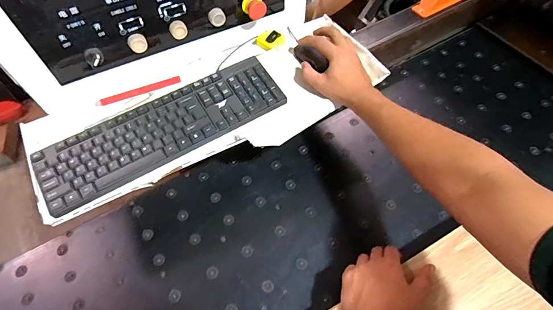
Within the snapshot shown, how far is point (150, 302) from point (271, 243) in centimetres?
23.5

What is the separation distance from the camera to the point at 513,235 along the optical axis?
0.332m

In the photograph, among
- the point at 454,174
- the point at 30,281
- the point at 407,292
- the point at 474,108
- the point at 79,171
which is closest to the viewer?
the point at 454,174

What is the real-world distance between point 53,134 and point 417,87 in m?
0.822

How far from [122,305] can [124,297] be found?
1.4 cm

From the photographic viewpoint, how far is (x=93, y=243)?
646 mm

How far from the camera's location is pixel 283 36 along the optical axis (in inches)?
27.46

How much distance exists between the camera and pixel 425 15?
0.855m

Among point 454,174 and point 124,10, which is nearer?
point 454,174

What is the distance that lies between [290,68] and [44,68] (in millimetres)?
447

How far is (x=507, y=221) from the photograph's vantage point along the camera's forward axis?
34.0 cm

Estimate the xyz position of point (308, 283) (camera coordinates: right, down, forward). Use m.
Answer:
(0.058, 0.231, 0.598)

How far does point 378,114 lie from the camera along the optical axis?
0.543 metres

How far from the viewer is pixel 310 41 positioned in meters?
0.639

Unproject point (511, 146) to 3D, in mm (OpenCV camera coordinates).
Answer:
(550, -21, 779)

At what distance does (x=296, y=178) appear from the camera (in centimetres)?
71.5

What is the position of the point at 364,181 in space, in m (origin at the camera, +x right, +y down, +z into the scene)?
(0.188, 0.056, 0.705)

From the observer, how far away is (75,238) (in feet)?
2.138

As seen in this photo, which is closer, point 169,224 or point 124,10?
point 124,10

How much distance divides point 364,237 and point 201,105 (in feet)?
1.310

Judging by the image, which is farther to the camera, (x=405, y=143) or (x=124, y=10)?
(x=124, y=10)

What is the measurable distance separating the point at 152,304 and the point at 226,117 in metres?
0.351

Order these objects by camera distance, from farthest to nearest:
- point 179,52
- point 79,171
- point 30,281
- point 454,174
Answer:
1. point 179,52
2. point 30,281
3. point 79,171
4. point 454,174
